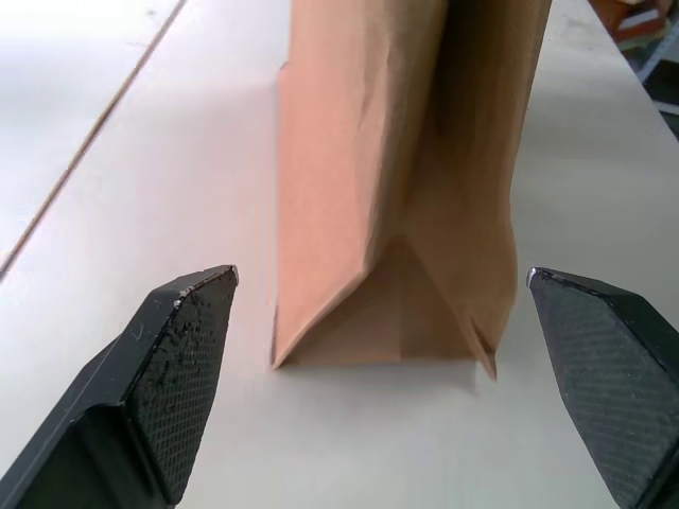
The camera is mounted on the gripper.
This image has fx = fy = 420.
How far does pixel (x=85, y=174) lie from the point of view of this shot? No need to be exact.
Roughly 21cm.
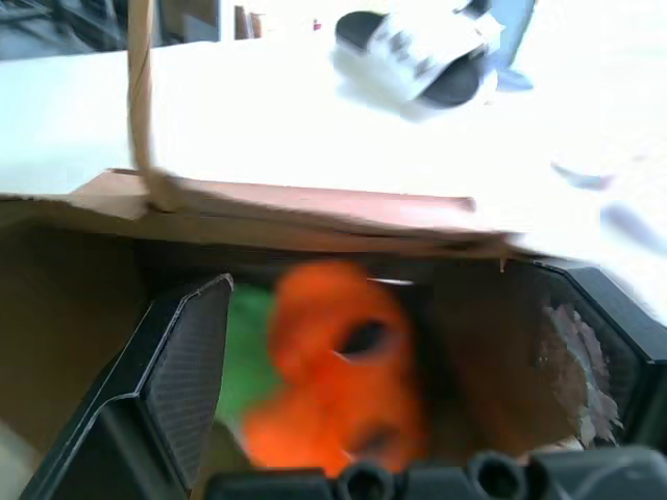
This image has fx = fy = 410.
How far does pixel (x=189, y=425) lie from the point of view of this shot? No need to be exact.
Roughly 7cm.
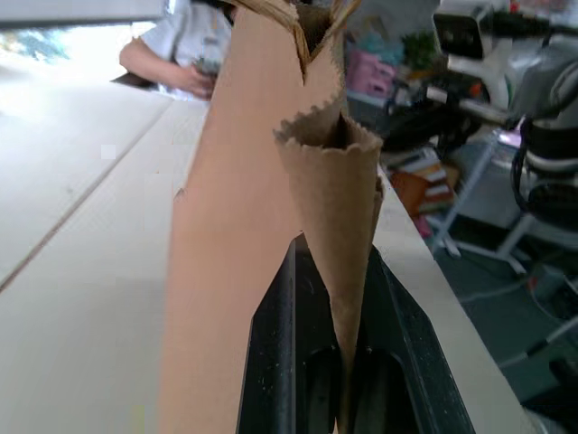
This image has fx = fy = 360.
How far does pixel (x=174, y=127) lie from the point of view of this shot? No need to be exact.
Roughly 54cm.
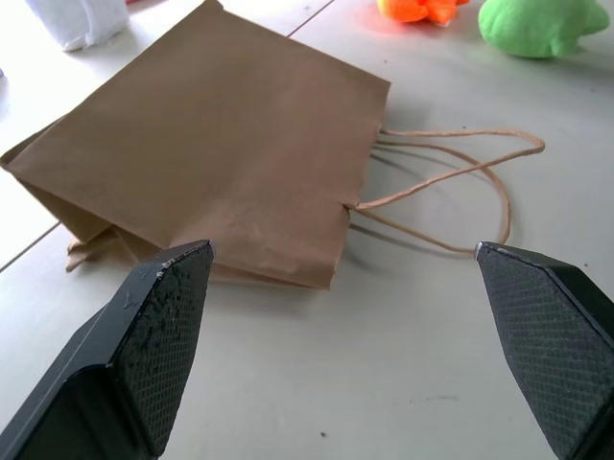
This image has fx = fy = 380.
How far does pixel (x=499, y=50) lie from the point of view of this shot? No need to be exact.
Roughly 35cm.
